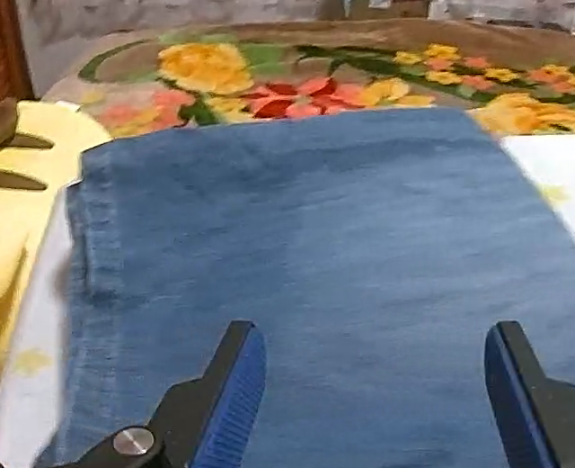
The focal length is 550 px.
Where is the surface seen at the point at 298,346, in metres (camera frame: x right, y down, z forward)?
(0.004, 0.049, 0.241)

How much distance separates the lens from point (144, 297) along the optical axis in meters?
0.255

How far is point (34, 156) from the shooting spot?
23.75 inches

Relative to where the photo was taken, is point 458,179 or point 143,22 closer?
point 458,179

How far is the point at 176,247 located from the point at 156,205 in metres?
0.030

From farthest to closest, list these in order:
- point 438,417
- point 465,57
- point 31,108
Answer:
point 465,57
point 31,108
point 438,417

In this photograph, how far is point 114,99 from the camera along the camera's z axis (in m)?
1.033

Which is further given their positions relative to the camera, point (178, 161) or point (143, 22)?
point (143, 22)

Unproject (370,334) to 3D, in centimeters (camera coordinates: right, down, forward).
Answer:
(3.6, 4.5, 24.2)

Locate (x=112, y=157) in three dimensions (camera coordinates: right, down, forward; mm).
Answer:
(-101, -42, 304)

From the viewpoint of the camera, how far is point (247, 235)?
0.936 ft

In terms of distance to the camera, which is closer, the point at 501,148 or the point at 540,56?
the point at 501,148

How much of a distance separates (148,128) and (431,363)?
2.683 feet

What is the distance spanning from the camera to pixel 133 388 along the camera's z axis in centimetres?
21.3

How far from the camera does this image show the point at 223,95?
3.508ft

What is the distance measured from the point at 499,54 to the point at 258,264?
1.206 metres

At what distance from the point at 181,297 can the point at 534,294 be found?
17.1 centimetres

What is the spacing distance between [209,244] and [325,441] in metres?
0.118

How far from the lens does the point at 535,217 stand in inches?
11.52

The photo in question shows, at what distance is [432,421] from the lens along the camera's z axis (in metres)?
0.207

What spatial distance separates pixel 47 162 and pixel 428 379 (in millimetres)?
534

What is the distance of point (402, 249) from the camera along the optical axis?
0.277 metres

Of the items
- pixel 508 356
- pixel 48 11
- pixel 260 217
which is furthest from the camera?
pixel 48 11
